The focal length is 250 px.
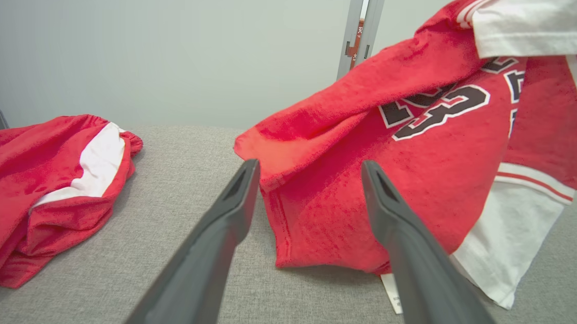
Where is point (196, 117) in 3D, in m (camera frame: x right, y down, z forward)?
(-0.269, -0.131, 0.748)

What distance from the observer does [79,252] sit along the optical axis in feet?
0.708

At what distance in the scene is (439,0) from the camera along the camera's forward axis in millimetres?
584

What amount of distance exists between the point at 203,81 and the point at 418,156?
0.651m

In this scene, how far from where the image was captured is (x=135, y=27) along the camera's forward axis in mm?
620

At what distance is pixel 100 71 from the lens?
0.675 m

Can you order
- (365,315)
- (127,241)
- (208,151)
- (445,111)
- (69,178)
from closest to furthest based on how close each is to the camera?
(445,111), (365,315), (127,241), (69,178), (208,151)

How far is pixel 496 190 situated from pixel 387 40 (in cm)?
56.5

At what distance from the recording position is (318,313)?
189 millimetres

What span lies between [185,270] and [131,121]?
2.713ft

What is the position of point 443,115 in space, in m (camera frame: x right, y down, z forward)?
(0.108, -0.032, 0.169)

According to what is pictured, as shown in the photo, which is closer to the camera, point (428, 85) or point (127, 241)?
point (428, 85)

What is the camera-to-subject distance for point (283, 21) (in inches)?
24.24

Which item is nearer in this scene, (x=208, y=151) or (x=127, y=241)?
(x=127, y=241)

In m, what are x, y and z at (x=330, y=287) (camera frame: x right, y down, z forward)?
(0.034, 0.102, 0.206)

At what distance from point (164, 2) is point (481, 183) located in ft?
2.373

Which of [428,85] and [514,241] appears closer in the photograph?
[428,85]

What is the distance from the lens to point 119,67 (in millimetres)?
671

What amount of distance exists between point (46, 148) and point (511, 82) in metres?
0.427

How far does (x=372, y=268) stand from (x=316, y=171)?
84mm

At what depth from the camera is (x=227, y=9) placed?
602 mm

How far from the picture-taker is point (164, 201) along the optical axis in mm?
271

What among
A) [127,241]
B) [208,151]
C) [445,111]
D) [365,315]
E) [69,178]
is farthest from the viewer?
[208,151]
